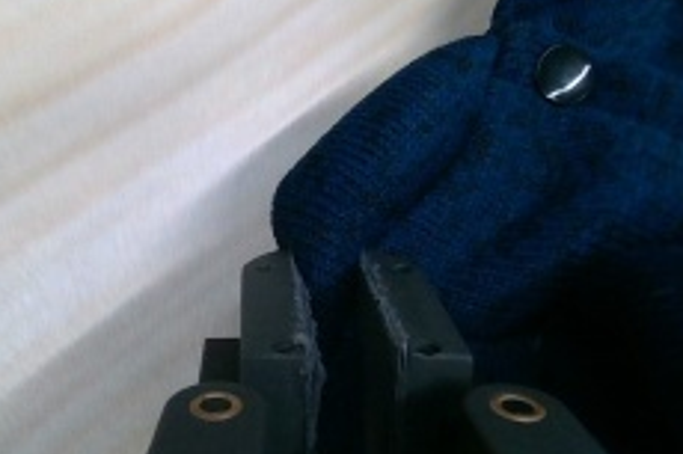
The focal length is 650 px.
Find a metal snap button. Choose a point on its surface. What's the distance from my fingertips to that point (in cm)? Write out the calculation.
Where the fingertips would meet: pixel (325, 307), depth ≈ 11.4 cm
Metal snap button: pixel (565, 72), depth ≈ 12.8 cm
Ahead = object depth - fingertip depth = 12.8 - 11.4 = 1.4 cm
Right of the fingertips ≈ 4.9 cm
Down from the fingertips ≈ -4.6 cm
Straight-line distance = √(ahead² + right² + down²) = √(1.4² + 4.9² + (-4.6)²) = 6.9 cm
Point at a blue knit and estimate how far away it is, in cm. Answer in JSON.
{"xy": [604, 232], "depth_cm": 11.2}
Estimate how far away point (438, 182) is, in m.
0.111
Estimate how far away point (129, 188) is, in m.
0.133
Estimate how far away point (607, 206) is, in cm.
11.4
